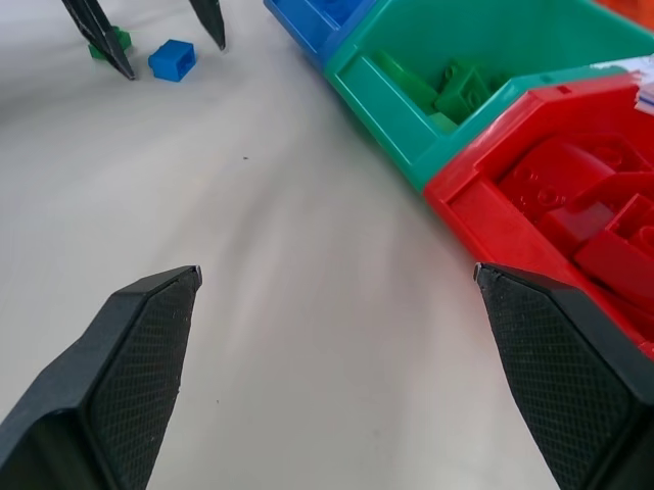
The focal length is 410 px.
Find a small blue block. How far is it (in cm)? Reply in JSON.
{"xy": [171, 61], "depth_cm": 28.2}
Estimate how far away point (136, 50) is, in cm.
31.1
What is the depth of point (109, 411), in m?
0.059
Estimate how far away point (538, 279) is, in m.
0.084
